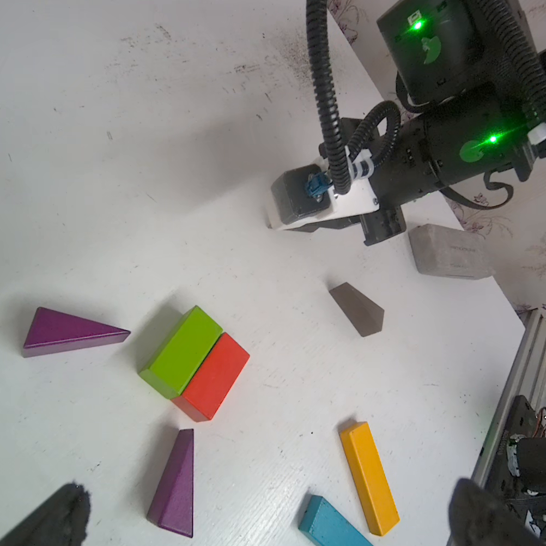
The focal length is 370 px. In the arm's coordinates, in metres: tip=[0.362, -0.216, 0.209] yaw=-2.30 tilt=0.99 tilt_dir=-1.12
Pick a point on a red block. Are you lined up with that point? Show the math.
Red block: pixel (212, 381)
Spot straight below the gripper: (126, 477)
Gap right in the image: about 0.049 m
Gap up in the image: about 0.061 m
Image right, in the arm's axes = (cos(yaw), sin(yaw)) = (cos(-2.30), sin(-2.30)) = (-0.666, -0.746)
Image up, in the arm's axes = (-sin(yaw), cos(yaw)) = (0.746, -0.666)
Move = gap right * image right + gap up * image up = 0.049 * (-0.666, -0.746) + 0.061 * (0.746, -0.666) = (0.013, -0.077) m
Target = tip + move = (0.362, -0.216) + (0.013, -0.077) = (0.375, -0.293) m
Length of the move = sqrt(0.013^2 + (-0.077)^2) = 0.078 m
Lined up (within 0.02 m)? 0.078 >= 0.02, so no
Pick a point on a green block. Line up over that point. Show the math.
Green block: pixel (183, 352)
Spot straight below the gripper: (126, 477)
Gap right in the image: about 0.024 m
Gap up in the image: about 0.079 m
Image right, in the arm's axes = (cos(yaw), sin(yaw)) = (cos(-2.30), sin(-2.30)) = (-0.666, -0.746)
Image up, in the arm's axes = (-sin(yaw), cos(yaw)) = (0.746, -0.666)
Move = gap right * image right + gap up * image up = 0.024 * (-0.666, -0.746) + 0.079 * (0.746, -0.666) = (0.043, -0.071) m
Target = tip + move = (0.362, -0.216) + (0.043, -0.071) = (0.405, -0.287) m
Length of the move = sqrt(0.043^2 + (-0.071)^2) = 0.083 m
Already lined up (within 0.02 m)? 0.083 >= 0.02, so no
